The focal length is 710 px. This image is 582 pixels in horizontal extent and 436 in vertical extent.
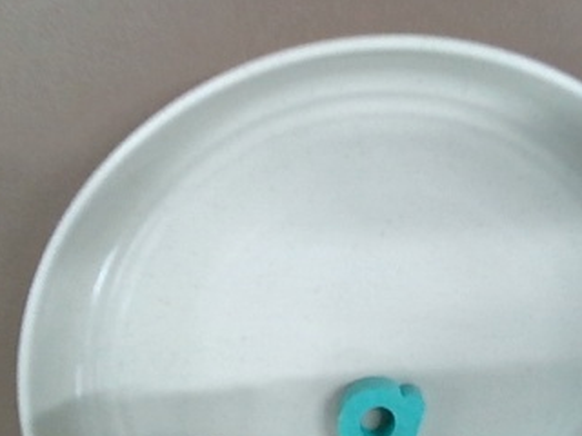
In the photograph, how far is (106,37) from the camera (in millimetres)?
194

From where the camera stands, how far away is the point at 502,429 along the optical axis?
0.210 metres

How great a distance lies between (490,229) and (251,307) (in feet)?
0.236

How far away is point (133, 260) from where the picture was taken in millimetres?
197

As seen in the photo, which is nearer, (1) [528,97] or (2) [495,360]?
(1) [528,97]

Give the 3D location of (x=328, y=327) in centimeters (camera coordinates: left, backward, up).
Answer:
(-1.1, -20.6, -3.2)

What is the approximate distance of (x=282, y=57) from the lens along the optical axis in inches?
6.95

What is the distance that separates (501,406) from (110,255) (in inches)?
4.83

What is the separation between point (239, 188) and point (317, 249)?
28 millimetres

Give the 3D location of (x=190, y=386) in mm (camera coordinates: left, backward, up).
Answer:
(30, -211, -50)

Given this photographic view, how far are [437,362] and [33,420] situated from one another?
0.379 ft

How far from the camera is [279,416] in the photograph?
0.212 meters

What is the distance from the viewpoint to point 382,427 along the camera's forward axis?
0.212 m

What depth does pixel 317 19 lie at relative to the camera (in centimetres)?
19.0

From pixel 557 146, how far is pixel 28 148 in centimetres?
14.6

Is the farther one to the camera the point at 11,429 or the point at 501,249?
the point at 11,429

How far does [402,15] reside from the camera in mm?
189

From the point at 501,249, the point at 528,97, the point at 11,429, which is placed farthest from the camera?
the point at 11,429

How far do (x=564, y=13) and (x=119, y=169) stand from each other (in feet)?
0.411

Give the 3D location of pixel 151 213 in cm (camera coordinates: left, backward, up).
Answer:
(3.7, -19.3, 0.1)

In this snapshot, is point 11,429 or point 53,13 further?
point 11,429

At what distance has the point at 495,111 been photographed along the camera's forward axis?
18.2 cm

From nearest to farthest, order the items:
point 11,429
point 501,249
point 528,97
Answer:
point 528,97 < point 501,249 < point 11,429
